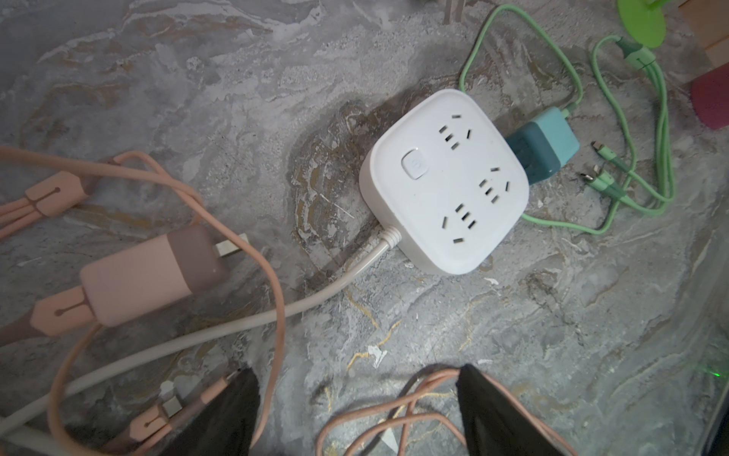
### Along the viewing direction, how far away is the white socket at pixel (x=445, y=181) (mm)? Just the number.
161

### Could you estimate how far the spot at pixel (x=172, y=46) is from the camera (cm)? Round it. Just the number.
16

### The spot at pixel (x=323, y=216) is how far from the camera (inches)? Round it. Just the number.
7

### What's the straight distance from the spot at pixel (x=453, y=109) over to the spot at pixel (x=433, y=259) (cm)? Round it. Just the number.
9

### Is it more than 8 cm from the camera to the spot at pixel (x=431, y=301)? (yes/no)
yes

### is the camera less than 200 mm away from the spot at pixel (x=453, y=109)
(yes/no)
yes

